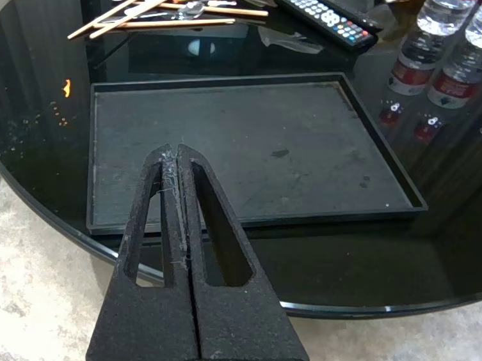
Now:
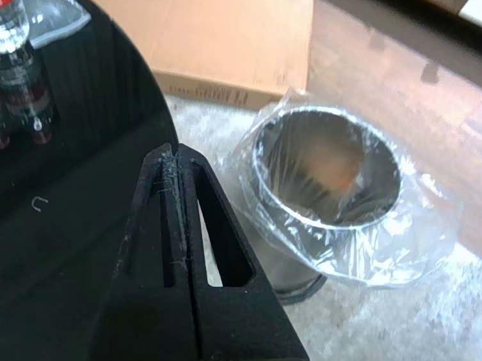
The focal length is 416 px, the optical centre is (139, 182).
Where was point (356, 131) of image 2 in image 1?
hidden
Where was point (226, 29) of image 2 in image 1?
hidden
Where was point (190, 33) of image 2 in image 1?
hidden
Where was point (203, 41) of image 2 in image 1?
hidden
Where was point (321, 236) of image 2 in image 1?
hidden
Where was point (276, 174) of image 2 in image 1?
hidden
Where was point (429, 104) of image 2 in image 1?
hidden
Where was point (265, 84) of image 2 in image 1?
hidden
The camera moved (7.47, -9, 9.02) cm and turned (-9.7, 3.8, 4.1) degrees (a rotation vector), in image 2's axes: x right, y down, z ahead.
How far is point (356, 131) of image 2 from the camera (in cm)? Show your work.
Match in image 1: hidden, so can't triangulate
Depth by eye ≈ 60.5 cm
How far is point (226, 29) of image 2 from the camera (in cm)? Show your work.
Match in image 1: hidden, so can't triangulate
Depth by eye ≈ 112.8 cm
